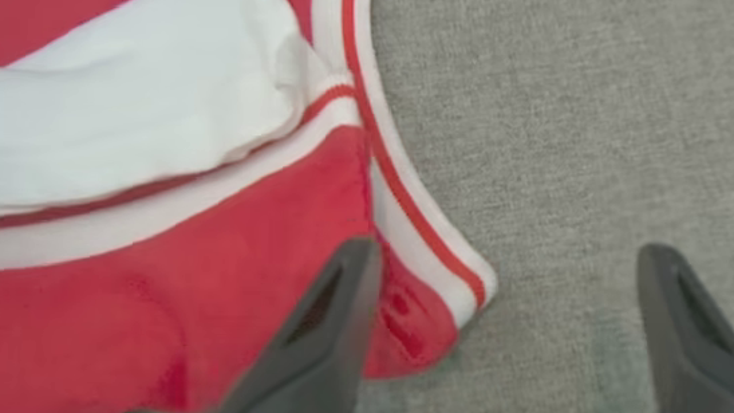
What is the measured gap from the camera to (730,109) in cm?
14.9

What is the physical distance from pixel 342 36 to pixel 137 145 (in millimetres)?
57

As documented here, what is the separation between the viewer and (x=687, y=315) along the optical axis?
83mm

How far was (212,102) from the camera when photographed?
161mm

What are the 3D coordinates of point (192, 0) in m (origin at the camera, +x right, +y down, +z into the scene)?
(-0.042, -0.051, 0.176)

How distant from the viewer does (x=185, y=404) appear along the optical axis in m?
0.155

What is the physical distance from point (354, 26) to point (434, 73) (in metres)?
0.025

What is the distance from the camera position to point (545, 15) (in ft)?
0.566

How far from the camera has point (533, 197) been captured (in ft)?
0.502

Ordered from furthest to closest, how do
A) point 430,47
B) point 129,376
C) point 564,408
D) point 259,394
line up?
point 430,47, point 129,376, point 564,408, point 259,394

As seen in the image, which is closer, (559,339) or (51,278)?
(559,339)

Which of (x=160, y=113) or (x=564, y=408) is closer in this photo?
(x=564, y=408)

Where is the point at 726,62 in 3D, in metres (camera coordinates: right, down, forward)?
(0.092, -0.038, 0.154)

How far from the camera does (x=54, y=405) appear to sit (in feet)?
0.515

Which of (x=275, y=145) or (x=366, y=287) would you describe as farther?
(x=275, y=145)

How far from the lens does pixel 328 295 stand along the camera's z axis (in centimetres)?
9.7

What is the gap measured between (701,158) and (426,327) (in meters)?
0.078

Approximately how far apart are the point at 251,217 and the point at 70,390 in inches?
2.12

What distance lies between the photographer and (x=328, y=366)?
0.086m

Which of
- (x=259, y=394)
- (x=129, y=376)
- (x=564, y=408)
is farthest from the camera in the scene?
(x=129, y=376)

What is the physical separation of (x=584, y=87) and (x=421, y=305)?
70 mm

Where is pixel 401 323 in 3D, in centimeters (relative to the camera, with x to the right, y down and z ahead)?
(0.7, 2.5, 14.1)

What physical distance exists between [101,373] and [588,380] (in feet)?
0.350
